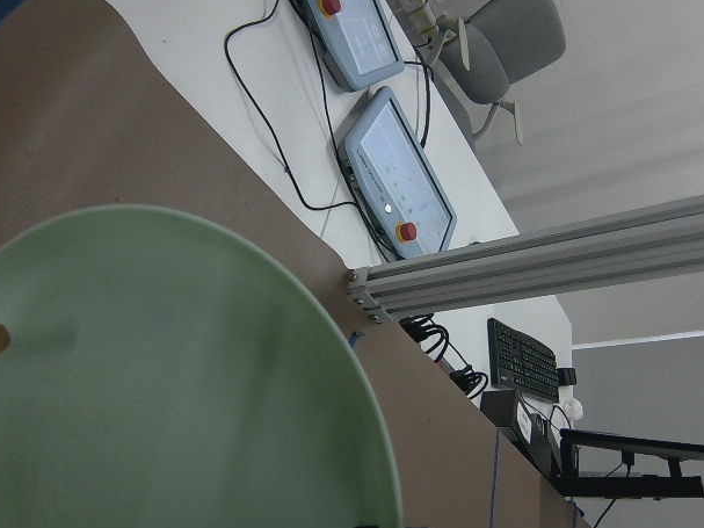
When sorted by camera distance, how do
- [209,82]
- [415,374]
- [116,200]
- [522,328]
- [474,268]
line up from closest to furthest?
[116,200]
[474,268]
[209,82]
[415,374]
[522,328]

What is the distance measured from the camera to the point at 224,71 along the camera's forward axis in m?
0.648

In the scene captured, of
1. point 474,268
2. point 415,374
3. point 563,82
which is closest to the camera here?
point 474,268

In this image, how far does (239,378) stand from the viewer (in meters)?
0.199

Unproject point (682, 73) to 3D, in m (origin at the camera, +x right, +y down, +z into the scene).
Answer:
(1.352, -0.779, 2.195)

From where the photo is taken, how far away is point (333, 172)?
0.797m

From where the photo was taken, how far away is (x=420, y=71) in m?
1.126

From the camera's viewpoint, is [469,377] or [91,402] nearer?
[91,402]

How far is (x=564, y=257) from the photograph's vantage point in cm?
45.8

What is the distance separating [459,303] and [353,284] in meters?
0.113

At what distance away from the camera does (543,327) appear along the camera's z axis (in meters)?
1.538

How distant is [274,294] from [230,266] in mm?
18

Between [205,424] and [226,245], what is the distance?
6.9cm

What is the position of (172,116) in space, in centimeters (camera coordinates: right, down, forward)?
(-14.2, -11.7, 43.0)

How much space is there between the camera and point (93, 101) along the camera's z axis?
0.373 meters

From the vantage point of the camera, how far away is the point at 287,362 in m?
0.193

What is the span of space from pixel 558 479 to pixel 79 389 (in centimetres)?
120.9

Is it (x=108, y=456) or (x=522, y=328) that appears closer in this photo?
(x=108, y=456)

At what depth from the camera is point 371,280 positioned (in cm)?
57.5

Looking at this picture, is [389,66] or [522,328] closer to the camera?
[389,66]

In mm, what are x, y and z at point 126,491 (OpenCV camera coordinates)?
(-84, 85, 202)

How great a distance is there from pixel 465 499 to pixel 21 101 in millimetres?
673

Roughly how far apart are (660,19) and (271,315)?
8.252ft
